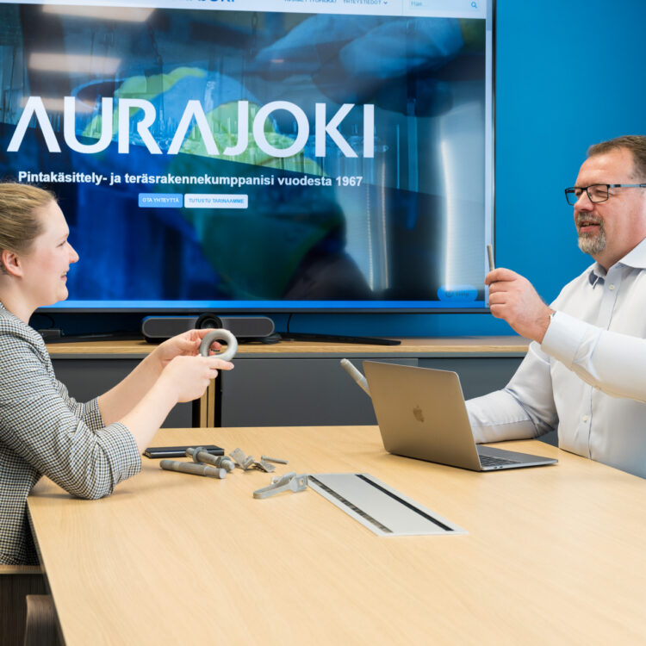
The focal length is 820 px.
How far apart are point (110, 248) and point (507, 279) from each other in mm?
2055

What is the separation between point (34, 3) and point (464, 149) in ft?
6.22

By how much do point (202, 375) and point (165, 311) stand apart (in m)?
1.90

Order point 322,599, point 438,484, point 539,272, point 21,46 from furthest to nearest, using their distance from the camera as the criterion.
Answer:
point 539,272, point 21,46, point 438,484, point 322,599

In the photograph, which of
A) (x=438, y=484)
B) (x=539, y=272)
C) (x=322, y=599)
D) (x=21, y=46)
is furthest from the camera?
(x=539, y=272)

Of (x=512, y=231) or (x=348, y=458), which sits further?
(x=512, y=231)

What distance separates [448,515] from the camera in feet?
4.29

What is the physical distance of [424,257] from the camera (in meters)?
3.58

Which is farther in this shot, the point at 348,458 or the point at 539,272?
the point at 539,272

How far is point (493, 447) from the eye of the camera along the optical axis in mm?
1931

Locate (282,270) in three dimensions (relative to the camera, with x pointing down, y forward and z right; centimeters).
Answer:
(-22, 349, -17)

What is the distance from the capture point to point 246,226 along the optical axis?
3477mm

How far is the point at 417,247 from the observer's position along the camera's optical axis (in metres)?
3.57

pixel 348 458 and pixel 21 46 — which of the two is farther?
pixel 21 46

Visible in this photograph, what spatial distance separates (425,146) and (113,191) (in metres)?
1.35

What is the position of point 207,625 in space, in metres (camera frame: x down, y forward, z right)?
(0.32, 0.86, -0.12)

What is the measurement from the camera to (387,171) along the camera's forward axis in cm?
355

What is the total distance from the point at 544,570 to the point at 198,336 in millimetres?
1013

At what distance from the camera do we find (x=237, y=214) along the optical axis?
11.4ft

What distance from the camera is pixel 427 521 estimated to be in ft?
4.13

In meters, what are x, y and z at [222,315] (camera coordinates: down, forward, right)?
(-0.03, 3.48, -0.43)

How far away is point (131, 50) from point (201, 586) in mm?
2895

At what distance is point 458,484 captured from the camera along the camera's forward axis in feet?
5.01
